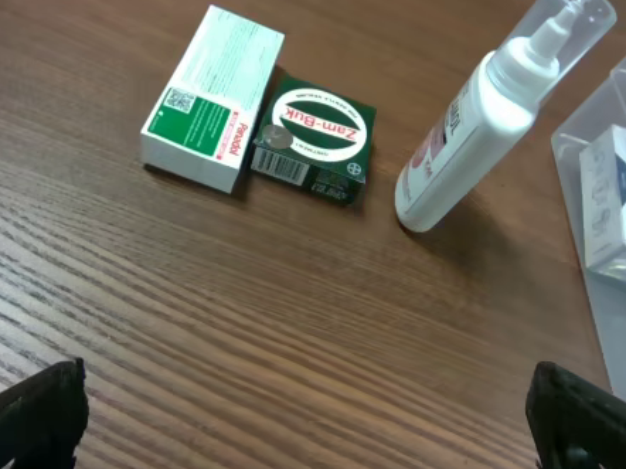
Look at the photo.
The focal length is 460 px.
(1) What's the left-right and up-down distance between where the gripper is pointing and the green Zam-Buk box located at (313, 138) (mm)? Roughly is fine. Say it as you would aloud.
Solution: three millimetres to the right, two millimetres up
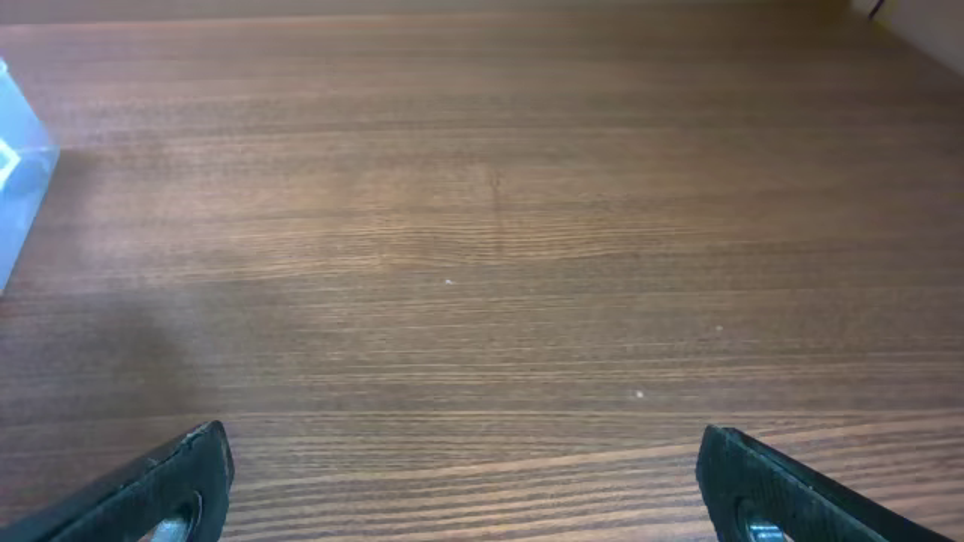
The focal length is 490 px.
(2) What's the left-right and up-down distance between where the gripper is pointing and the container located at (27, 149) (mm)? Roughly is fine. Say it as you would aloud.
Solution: three hundred sixteen millimetres to the left, seven millimetres up
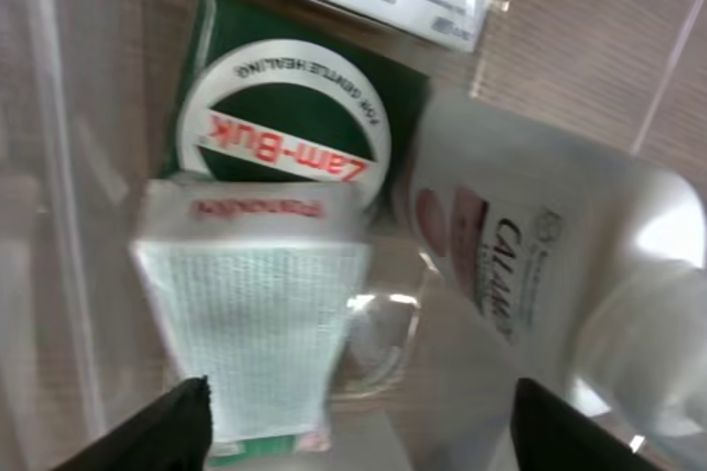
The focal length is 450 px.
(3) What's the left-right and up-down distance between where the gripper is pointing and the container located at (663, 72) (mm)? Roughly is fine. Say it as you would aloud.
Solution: one hundred twenty-eight millimetres to the right, fifty-three millimetres up
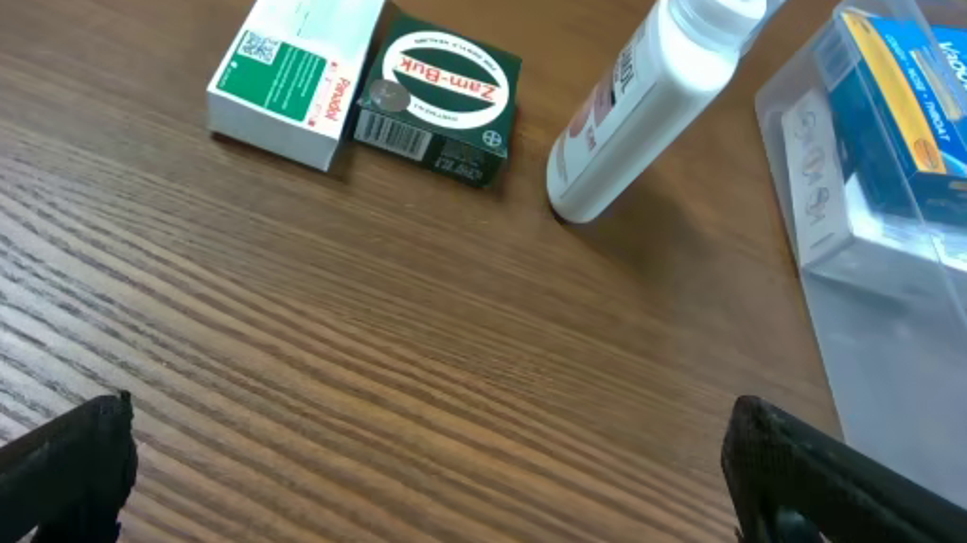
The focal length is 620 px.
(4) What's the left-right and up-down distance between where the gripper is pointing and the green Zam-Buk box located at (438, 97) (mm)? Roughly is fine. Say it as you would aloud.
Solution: three millimetres to the right, two millimetres up
